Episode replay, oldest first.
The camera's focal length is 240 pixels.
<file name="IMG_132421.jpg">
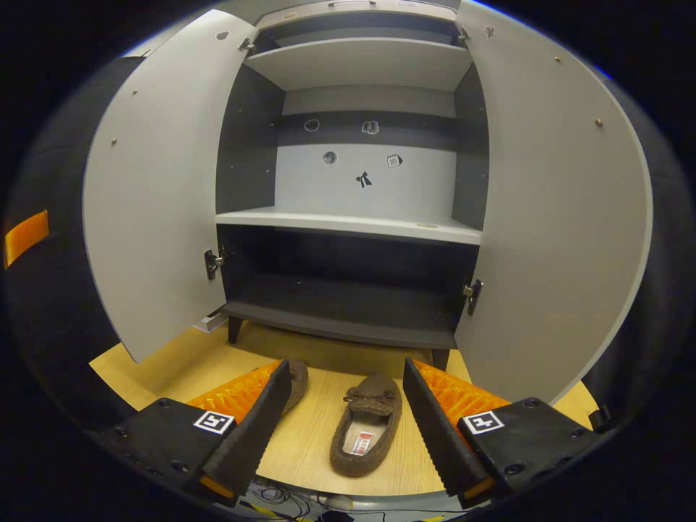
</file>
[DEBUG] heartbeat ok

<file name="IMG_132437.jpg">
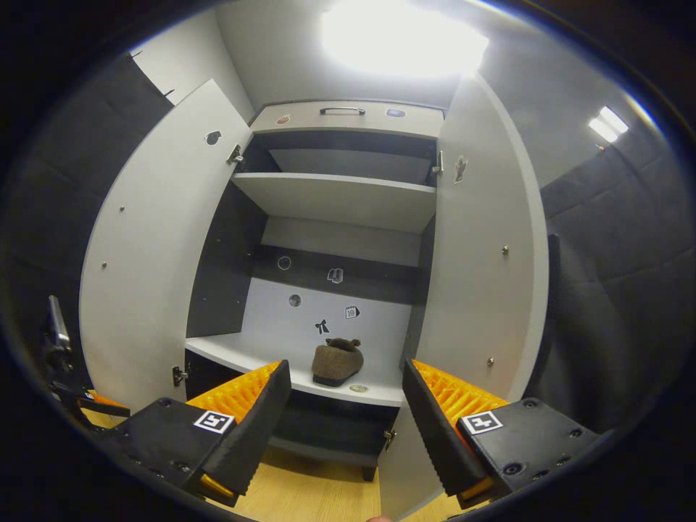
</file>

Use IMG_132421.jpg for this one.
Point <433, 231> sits 30.1 centimeters from the camera.
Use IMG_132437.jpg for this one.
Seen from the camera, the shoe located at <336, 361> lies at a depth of 39.1 centimeters.
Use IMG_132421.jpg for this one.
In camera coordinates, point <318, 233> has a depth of 59.7 centimeters.
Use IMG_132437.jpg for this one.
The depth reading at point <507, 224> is 15.8 centimeters.
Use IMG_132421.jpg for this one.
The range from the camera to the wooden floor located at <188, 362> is 33.6 centimeters.
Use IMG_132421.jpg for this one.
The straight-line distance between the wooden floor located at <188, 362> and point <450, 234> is 52.7 centimeters.
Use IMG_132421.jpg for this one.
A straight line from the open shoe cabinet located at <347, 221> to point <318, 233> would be 28.4 centimeters long.
